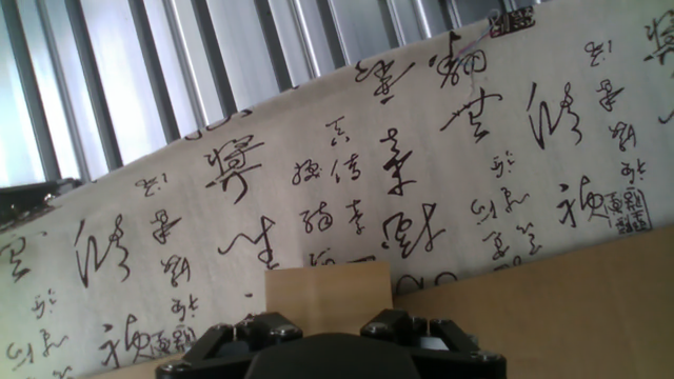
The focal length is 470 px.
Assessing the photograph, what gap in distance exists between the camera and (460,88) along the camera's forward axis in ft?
1.038

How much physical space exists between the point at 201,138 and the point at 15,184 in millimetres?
134

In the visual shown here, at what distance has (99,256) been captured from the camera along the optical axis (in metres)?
0.304

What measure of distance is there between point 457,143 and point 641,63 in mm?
138

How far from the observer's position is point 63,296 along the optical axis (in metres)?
0.301

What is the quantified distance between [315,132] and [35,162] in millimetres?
181

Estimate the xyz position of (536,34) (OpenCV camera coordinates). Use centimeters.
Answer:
(12.9, -10.0, 31.5)

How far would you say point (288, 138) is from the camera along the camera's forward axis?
1.016 feet

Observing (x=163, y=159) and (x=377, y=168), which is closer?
(x=163, y=159)

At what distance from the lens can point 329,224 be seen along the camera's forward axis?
311 mm

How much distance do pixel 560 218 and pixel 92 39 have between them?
0.331 meters

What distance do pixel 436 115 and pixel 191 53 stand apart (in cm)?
16.8

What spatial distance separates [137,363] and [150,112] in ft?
0.528

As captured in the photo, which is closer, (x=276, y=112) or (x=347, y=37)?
(x=276, y=112)

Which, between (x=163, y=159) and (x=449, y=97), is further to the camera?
(x=449, y=97)

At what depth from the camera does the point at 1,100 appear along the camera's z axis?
30.9cm

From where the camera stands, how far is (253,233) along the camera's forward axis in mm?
308

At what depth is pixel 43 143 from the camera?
0.309 meters

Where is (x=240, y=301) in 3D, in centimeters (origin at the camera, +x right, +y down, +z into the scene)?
(-6.4, 7.5, 30.6)

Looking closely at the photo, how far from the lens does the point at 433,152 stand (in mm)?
316

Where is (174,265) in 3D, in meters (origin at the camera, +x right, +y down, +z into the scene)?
(-0.106, 0.051, 0.305)
